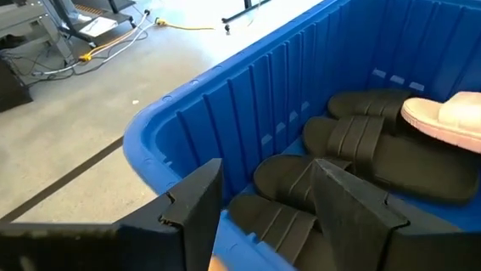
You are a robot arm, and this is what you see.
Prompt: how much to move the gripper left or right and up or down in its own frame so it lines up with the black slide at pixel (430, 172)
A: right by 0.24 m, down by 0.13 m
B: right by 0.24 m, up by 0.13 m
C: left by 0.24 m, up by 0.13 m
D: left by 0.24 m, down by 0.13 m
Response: A

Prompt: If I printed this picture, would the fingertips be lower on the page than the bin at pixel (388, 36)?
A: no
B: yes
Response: B

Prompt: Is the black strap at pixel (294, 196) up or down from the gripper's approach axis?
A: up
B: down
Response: B

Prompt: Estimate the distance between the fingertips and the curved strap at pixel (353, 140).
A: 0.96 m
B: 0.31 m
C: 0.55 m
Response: B

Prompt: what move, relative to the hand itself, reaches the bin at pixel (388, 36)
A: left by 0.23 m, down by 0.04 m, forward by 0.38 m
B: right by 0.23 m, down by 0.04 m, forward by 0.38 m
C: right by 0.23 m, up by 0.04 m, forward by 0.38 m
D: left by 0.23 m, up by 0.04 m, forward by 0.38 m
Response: C

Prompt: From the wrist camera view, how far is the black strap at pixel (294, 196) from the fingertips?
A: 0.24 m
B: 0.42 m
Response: A

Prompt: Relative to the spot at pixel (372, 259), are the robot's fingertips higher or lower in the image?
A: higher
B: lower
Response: A

